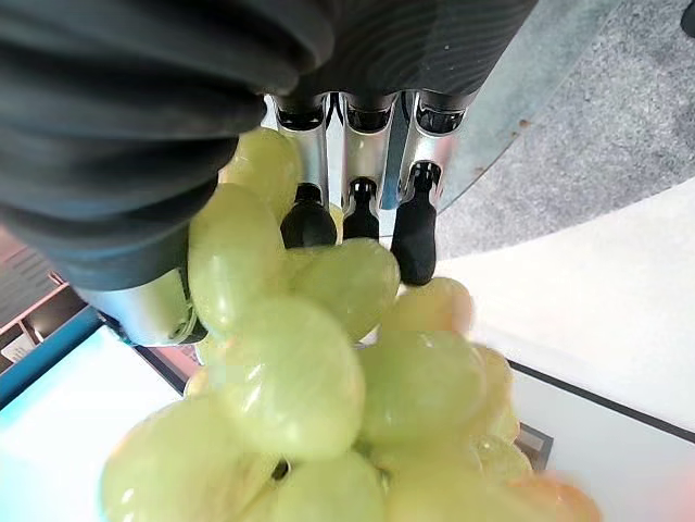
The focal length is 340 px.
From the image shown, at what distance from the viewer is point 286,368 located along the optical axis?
61mm

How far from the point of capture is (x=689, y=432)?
1.155m

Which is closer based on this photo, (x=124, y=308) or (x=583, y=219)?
(x=124, y=308)

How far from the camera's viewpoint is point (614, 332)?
105.1 centimetres

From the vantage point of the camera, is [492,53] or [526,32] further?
[526,32]

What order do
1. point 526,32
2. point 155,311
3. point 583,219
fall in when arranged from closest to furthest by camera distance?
point 155,311 → point 526,32 → point 583,219

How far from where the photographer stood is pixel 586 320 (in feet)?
3.537

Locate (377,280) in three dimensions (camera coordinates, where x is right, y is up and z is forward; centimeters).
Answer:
(1.0, 0.0, 7.8)

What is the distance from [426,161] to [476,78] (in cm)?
3.4

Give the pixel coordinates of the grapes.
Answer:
[316,371]

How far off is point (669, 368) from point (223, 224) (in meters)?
1.435

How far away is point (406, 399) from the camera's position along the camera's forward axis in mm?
69

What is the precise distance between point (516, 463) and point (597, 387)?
5.119 ft

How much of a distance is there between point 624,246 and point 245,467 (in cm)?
109.0

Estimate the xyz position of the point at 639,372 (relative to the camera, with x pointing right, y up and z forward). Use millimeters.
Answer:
(988, -298, 1107)

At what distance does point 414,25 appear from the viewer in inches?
2.73

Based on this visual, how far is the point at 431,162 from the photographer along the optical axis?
122 millimetres

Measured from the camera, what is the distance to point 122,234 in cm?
5.6
